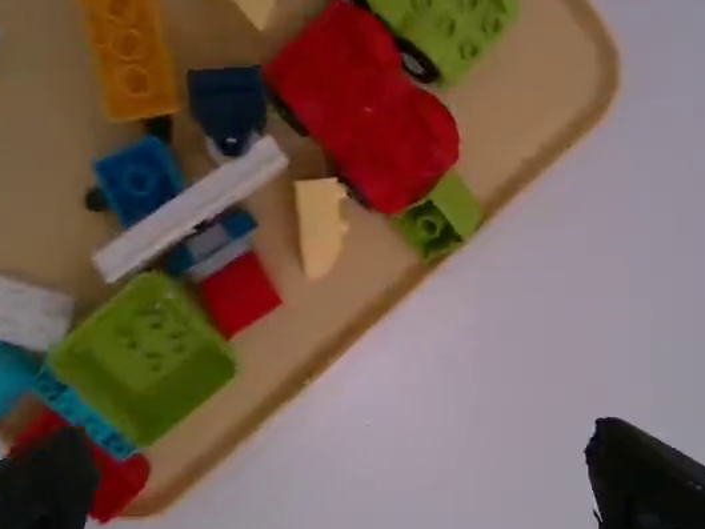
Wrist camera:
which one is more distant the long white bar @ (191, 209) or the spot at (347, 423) spot at (347, 423)
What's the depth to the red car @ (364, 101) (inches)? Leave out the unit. 9.7
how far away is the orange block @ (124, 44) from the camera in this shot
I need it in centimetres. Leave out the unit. 22.8
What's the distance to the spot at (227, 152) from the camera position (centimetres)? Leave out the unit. 23.3
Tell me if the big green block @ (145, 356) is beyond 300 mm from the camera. No
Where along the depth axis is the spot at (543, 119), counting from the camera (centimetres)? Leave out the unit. 28.9
